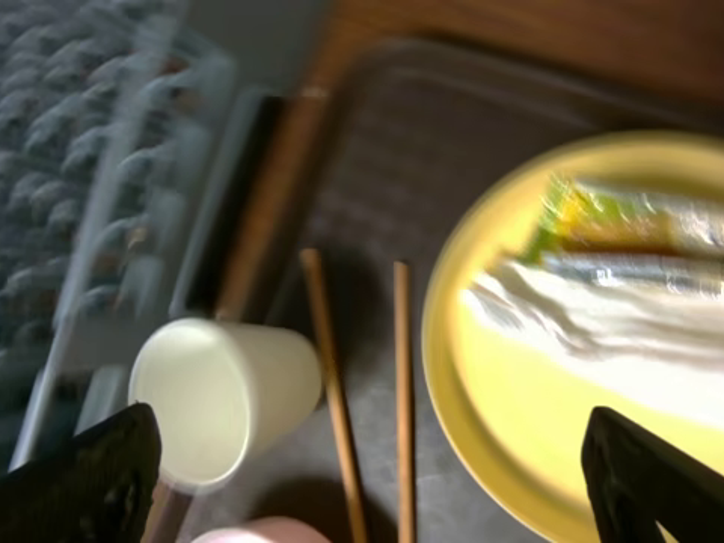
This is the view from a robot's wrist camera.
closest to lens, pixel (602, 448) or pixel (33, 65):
pixel (602, 448)
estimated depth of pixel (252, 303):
0.32m
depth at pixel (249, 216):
0.32m
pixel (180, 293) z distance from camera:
0.30m
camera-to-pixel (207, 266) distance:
0.32m
